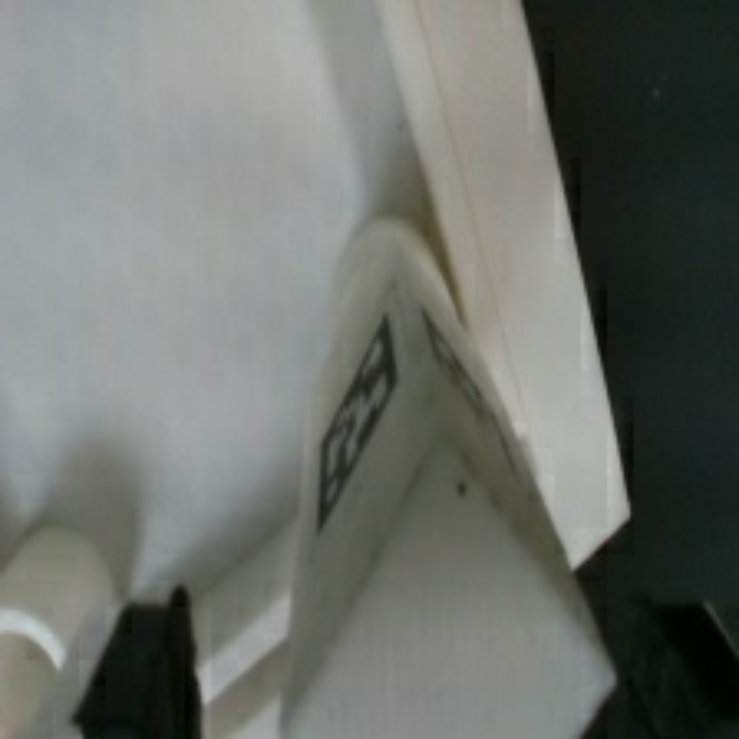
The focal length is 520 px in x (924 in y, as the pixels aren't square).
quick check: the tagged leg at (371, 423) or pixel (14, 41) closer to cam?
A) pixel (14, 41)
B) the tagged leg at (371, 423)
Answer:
B
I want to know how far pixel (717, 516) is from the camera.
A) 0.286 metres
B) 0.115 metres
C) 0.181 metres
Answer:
C
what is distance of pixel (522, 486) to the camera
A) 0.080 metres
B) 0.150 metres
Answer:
A
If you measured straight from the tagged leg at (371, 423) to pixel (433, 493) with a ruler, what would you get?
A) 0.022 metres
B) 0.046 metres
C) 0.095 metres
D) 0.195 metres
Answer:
A
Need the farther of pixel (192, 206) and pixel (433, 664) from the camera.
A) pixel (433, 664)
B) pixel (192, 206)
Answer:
B
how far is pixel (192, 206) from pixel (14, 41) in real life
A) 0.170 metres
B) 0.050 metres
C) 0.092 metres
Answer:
B
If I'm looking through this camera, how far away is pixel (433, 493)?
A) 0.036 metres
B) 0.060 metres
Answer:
B
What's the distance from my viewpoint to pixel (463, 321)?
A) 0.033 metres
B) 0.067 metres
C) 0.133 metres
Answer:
C
